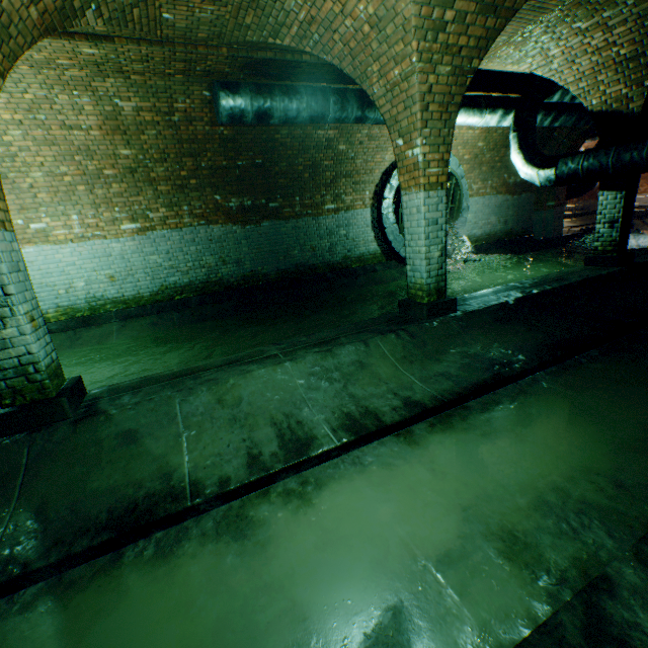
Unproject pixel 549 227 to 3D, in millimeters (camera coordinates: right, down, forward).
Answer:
(8572, -3679, 12328)

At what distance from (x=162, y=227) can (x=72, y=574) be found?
699 cm

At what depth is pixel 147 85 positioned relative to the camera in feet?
18.8

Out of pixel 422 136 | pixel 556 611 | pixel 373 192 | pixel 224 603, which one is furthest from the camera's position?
pixel 373 192

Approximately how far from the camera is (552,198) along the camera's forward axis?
12016mm

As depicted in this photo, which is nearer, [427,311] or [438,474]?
[438,474]

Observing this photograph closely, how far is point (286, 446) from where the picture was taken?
2.92m

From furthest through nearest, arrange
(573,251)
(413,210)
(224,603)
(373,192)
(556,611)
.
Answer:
1. (573,251)
2. (373,192)
3. (413,210)
4. (224,603)
5. (556,611)

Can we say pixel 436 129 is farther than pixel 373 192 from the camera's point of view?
No

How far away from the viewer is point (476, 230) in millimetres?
11633

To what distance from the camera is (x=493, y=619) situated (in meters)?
1.63

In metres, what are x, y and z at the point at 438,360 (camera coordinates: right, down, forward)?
(1.45, 0.47, 4.10)

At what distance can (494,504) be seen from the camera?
225 centimetres

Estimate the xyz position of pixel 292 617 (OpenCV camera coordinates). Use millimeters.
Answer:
(-171, 1576, 1742)

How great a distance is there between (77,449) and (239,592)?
2068mm

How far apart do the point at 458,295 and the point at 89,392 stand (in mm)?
7025

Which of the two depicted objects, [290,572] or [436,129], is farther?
[436,129]

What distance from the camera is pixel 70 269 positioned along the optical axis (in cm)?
701

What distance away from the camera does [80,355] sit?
20.9ft

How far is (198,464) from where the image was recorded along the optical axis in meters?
2.80

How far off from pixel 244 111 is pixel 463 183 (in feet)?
25.6

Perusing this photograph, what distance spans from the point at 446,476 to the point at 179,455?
228 centimetres

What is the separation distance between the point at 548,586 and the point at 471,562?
0.38 metres
